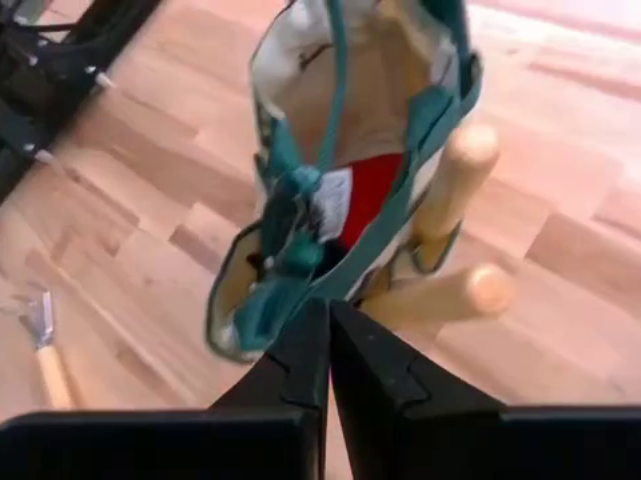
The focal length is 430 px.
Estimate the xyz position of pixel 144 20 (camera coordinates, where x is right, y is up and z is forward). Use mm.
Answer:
(-205, 256, 488)

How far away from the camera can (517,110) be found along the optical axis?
1.074ft

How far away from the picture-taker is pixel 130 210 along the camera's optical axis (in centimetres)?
40.0

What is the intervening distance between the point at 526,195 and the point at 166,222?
292 millimetres

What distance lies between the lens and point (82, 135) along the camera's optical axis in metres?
0.45

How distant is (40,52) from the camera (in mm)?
443

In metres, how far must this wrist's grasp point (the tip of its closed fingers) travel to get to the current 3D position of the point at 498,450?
0.07

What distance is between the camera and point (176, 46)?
0.46 m

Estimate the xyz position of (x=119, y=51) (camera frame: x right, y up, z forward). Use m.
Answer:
(-0.231, 0.217, 0.480)

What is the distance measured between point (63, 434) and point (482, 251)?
0.30 metres

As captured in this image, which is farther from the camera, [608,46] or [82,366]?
[82,366]

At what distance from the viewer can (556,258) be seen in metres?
0.29

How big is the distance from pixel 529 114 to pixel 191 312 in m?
0.30

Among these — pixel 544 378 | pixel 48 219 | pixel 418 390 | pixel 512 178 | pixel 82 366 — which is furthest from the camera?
pixel 48 219

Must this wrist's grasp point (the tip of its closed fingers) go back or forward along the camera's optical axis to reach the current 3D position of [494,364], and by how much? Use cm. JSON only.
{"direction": "forward", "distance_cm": 16.6}

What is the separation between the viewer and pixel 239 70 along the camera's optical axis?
0.42 metres

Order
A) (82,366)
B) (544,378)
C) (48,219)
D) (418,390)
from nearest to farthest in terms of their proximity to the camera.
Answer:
(418,390) → (544,378) → (82,366) → (48,219)

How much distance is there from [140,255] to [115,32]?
0.28 m

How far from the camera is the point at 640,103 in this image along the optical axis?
0.30 meters

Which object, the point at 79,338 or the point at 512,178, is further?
the point at 79,338

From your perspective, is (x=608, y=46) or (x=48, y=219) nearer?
(x=608, y=46)

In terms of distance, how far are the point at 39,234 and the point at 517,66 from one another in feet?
1.52

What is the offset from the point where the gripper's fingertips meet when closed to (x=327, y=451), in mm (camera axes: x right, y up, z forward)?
(1, -121, 174)

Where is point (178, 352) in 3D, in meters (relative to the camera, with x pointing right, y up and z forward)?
(-0.114, -0.090, 0.337)

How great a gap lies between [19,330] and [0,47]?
26.7 centimetres

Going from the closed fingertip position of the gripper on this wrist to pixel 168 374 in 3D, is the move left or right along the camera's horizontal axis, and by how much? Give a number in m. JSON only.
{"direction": "left", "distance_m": 0.124}

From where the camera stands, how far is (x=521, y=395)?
0.27 m
